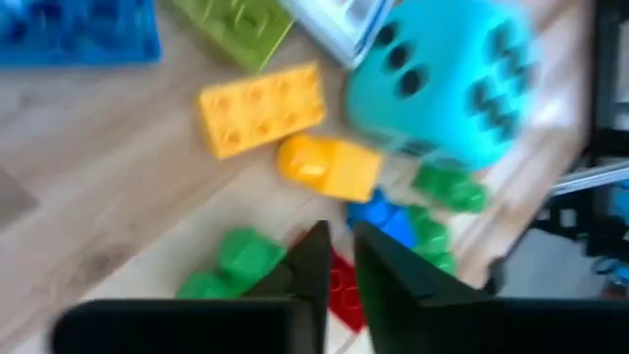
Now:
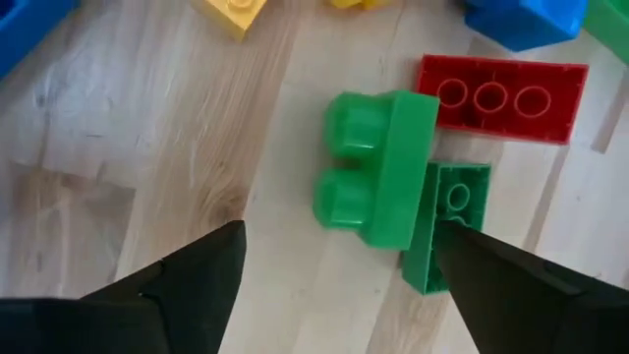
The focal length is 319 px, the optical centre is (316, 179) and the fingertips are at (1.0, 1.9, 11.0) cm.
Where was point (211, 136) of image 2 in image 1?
[139, 200]
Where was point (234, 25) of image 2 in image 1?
[216, 149]
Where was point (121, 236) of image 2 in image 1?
out of view
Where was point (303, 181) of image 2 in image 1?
[181, 268]
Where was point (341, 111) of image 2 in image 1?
[243, 241]
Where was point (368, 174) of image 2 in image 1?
[230, 289]
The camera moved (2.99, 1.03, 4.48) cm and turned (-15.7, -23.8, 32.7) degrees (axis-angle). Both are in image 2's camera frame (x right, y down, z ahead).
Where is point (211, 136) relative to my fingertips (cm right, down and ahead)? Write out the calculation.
Same point in image 1: (139, 200)
Lens distortion: small
Without the rotation = (139, 200) rotated by (15.7, 23.8, -32.7) degrees = (293, 165)
Shift in x = 293 - 211 = 82 px
Pixels from centre = 293 - 316 = -23 px
Depth = (focal length * move right - pixels from centre * move ahead) / shift = (319 * 2.99 - (-23) * 4.48) / 82 = (953.81 - (-103.04)) / 82 = 1056.85 / 82 = 12.9 cm
Right of the camera = (x - centre x) * depth / focal length = (211 - 316) * 12.9 / 319 = -4.2 cm
Down from the camera = (y - centre y) * depth / focal length = (136 - 179) * 12.9 / 319 = -1.7 cm
From the fingertips = (right, down, depth) - fingertips = (-4.2, -1.7, 12.9) - (1.0, 1.9, 11.0) = (-5.2, -3.6, 1.9) cm
Would the fingertips close on that exact spot? no
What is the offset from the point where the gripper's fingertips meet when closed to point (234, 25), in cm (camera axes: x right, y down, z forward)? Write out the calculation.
Same point in image 1: (216, 149)
Lens distortion: small
Without the rotation = (216, 149) rotated by (15.7, 23.8, -32.7) degrees = (319, 87)
Shift in x = 319 - 234 = 85 px
Pixels from centre = 319 - 316 = 3 px
Depth = (focal length * move right - pixels from centre * move ahead) / shift = (319 * 2.99 - 3 * 4.48) / 85 = (953.81 - 13.44) / 85 = 940.37 / 85 = 11.1 cm
Right of the camera = (x - centre x) * depth / focal length = (234 - 316) * 11.1 / 319 = -2.9 cm
Down from the camera = (y - centre y) * depth / focal length = (25 - 179) * 11.1 / 319 = -5.4 cm
From the fingertips = (right, down, depth) - fingertips = (-2.9, -5.4, 11.1) - (1.0, 1.9, 11.0) = (-3.9, -7.3, 0.1) cm
Would the fingertips close on that exact spot? no
